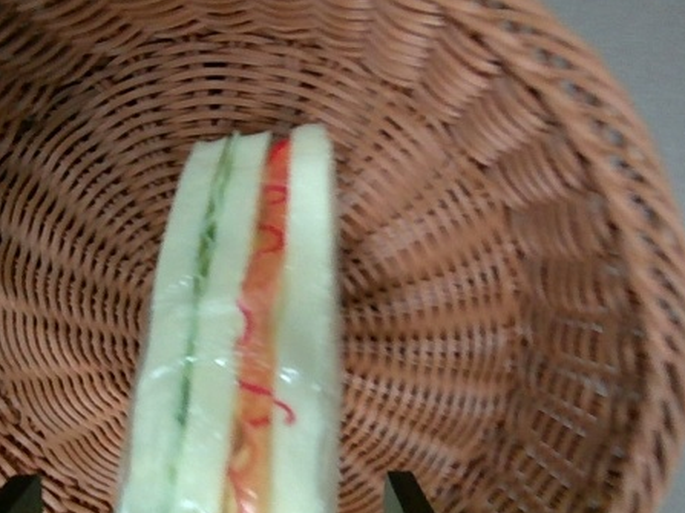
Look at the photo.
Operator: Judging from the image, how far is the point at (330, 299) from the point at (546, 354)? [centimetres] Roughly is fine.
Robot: about 9 centimetres
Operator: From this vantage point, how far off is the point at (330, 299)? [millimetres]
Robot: about 163 millimetres
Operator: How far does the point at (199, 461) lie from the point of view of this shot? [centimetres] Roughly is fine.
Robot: about 14 centimetres
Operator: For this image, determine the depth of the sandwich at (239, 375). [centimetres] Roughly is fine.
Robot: about 15 centimetres
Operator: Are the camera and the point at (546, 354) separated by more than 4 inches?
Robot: yep
